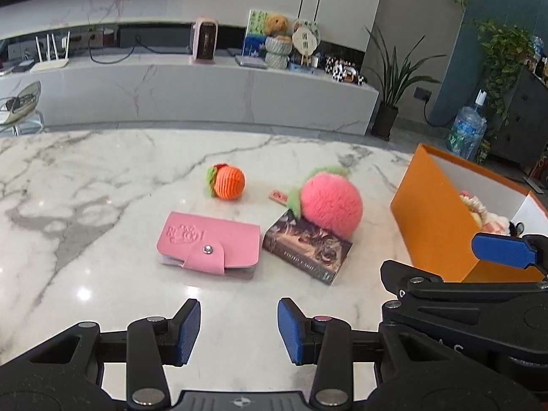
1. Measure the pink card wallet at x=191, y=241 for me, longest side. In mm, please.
101
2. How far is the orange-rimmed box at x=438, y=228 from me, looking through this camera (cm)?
32.1
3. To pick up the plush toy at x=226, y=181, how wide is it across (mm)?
49
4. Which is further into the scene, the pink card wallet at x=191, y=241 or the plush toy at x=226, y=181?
plush toy
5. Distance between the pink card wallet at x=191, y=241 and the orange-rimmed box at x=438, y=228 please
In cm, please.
28.5
